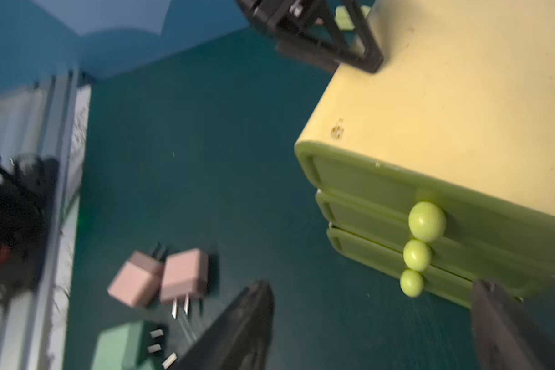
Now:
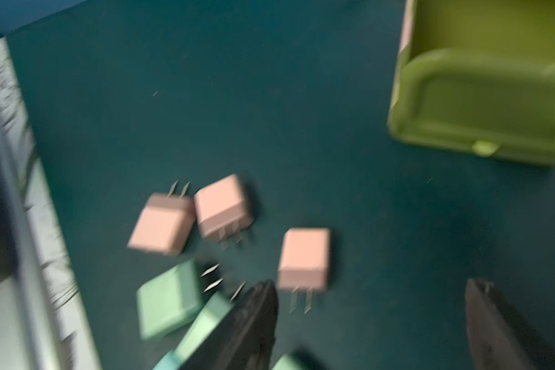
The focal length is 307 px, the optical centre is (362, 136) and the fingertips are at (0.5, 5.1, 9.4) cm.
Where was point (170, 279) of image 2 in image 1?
[123, 333]
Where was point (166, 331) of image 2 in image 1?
out of view
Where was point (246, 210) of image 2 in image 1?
[197, 285]
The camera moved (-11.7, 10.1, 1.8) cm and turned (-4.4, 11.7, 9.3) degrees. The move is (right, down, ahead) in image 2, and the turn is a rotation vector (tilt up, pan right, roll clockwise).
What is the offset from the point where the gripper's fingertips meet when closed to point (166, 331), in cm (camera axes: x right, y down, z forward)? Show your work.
Same point in image 1: out of view, so can't triangulate
Depth by eye ≈ 26.3 cm
Right of the camera ≈ -16.8 cm
Down from the camera ≈ 15.7 cm
From the fingertips = (right, down, depth) − fingertips = (-16.8, 15.7, 26.3) − (0.5, 5.1, 9.4) = (-17.3, 10.6, 16.9) cm
Between the fingers? no
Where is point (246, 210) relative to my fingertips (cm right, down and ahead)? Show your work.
Same point in image 1: (197, 285)
Lens distortion: small
Corrected for the turn = (197, 285) rotated by (4.4, -11.7, -9.3) degrees = (143, 306)
Disparity in x = 143 − 246 = -103 px
Pixels from centre = 143 − 362 = -219 px
Depth = (focal length × move right − pixels from centre × move ahead) ÷ disparity = (307 × (-11.7) − (-219) × 1.8) ÷ (-103) = (-3591.9 − (-394.2)) ÷ (-103) = -3197.7 ÷ (-103) = 31.0 cm
Right of the camera ≈ -11.8 cm
Down from the camera ≈ 7.0 cm
From the fingertips = (right, down, depth) − fingertips = (-11.8, 7.0, 31.0) − (0.5, 5.1, 9.4) = (-12.3, 1.9, 21.6) cm
Between the fingers? no
